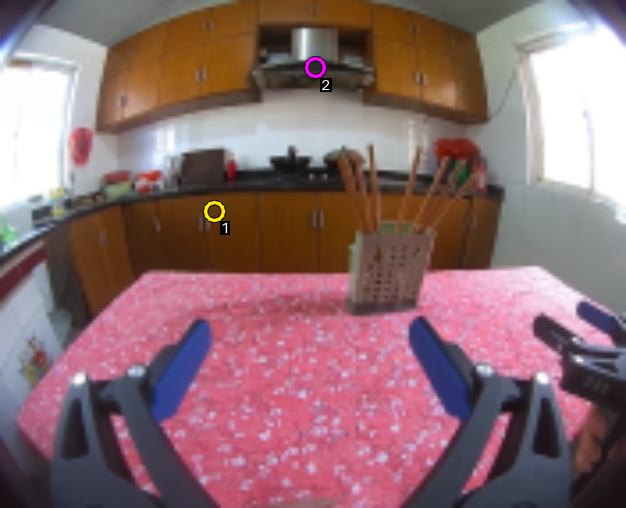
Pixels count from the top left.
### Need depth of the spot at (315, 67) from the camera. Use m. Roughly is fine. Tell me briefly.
Its depth is about 1.3 m.

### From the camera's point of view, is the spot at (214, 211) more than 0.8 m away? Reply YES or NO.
YES

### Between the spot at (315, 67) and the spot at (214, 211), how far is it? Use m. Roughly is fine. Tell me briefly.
Around 1.3 m.

